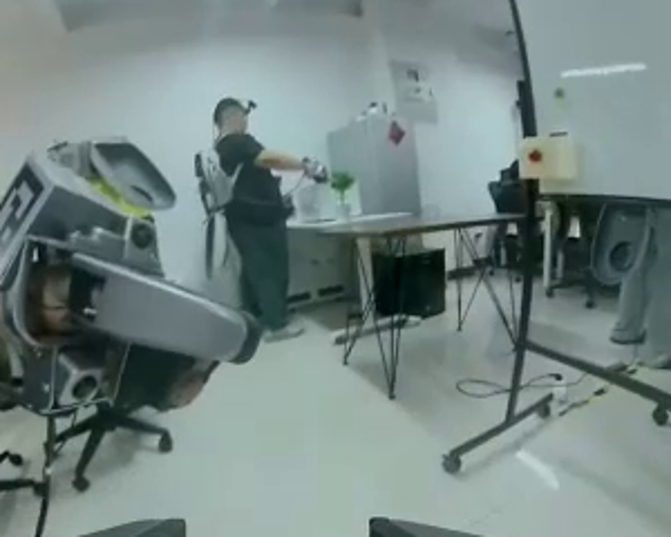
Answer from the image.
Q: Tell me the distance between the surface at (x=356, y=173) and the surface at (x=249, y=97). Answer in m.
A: 1.29
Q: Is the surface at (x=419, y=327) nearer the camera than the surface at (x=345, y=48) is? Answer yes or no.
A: yes
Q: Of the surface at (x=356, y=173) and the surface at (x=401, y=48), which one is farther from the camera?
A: surface at (x=401, y=48)
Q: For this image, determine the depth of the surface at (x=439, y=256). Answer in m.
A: 2.99
